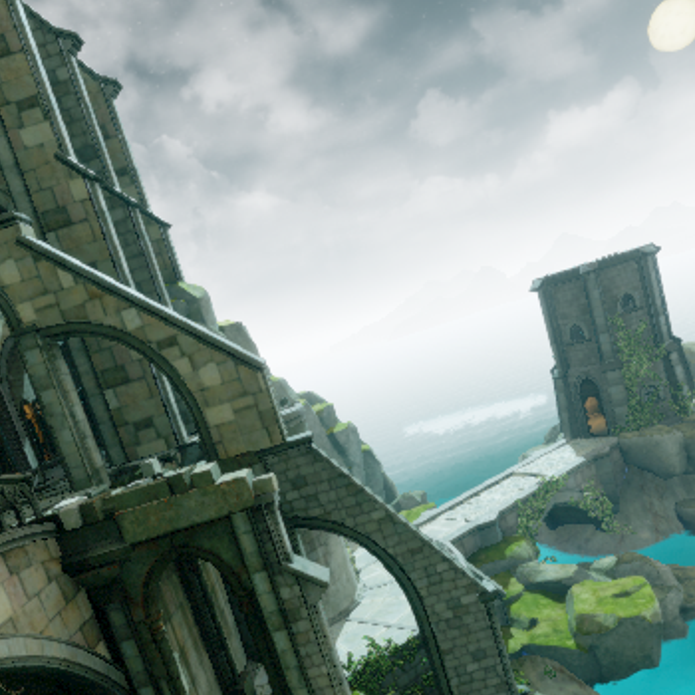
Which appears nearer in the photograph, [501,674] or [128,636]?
[128,636]

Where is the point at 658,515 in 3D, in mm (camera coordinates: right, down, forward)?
(16689, 9135, 33329)

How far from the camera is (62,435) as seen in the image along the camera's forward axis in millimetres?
17395

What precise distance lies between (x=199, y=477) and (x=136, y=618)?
3686mm

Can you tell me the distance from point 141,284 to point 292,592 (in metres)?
16.1

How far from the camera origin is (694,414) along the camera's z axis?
117ft

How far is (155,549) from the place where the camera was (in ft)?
44.6

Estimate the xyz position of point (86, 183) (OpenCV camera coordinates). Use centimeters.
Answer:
(-848, -511, 2158)

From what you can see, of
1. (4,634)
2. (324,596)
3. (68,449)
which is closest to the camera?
(4,634)

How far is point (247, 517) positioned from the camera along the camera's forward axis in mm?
13570

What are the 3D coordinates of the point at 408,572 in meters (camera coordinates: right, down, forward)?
(1.75, 6.59, 17.68)

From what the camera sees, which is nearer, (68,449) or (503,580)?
(68,449)

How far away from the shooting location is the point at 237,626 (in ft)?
69.5

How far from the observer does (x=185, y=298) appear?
29.6m

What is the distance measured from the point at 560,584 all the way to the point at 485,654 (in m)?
8.87

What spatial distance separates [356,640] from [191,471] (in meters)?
10.7

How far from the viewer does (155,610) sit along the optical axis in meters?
13.7

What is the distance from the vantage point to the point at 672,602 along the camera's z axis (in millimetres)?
24318

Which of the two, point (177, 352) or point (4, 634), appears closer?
point (4, 634)

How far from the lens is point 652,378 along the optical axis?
118 feet

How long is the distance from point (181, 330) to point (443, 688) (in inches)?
509

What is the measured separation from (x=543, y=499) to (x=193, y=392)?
66.0 ft

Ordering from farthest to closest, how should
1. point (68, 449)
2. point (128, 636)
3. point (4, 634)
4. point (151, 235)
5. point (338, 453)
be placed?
1. point (338, 453)
2. point (151, 235)
3. point (68, 449)
4. point (128, 636)
5. point (4, 634)
